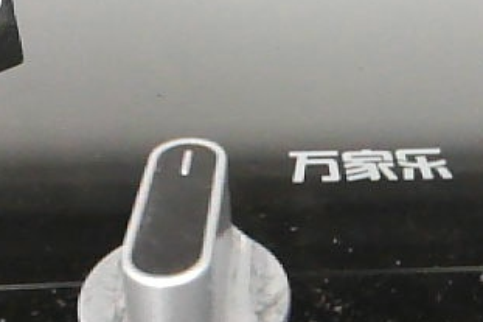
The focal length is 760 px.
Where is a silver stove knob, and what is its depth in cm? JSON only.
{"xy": [188, 285], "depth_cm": 12.9}
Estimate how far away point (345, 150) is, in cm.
23.8
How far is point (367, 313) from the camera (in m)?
0.180
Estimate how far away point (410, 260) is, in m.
0.196
